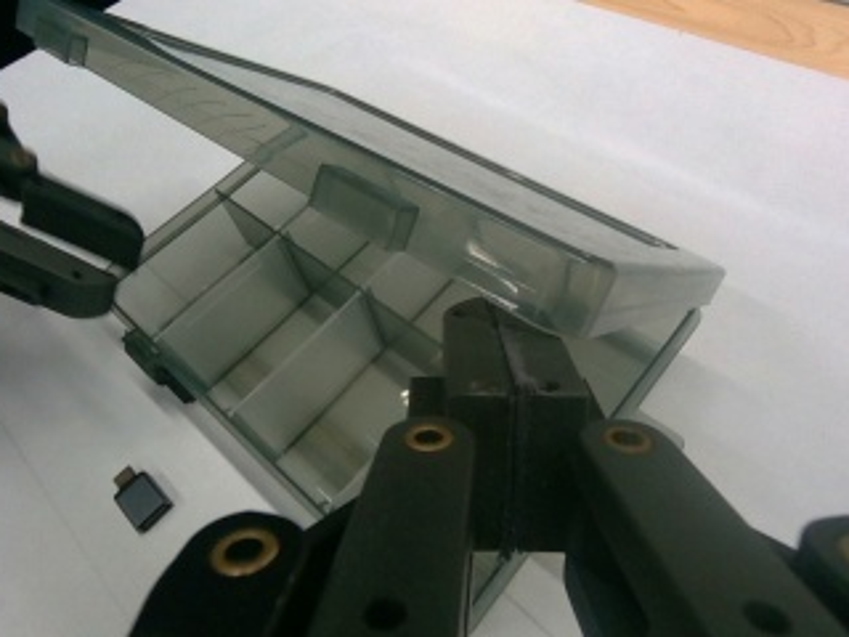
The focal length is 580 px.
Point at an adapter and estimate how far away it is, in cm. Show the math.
Location: (144, 502)
Endpoints: (123, 510), (155, 483)
Apparent size = sqrt((155 - 123)^2 + (510 - 483)^2) = 42 px
Real size: about 1.5 cm
Depth = focal length * real size / apparent size = 580 * 1.5 / 42 = 20.7 cm
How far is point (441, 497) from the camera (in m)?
0.06
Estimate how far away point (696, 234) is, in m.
0.25
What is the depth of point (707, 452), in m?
0.20
